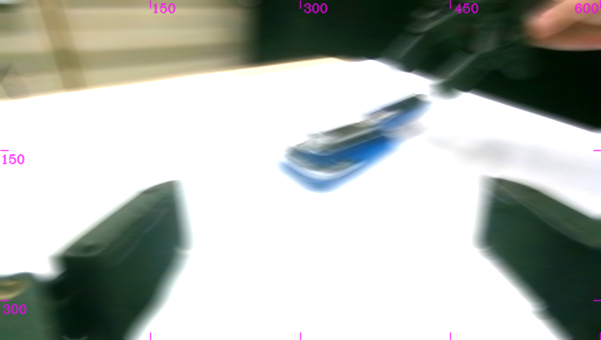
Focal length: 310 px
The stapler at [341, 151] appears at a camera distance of 0.277 meters.
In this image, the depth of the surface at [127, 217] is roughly 0.068 meters.
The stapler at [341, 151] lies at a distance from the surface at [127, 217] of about 0.223 meters.
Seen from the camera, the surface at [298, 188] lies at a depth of 0.256 meters.
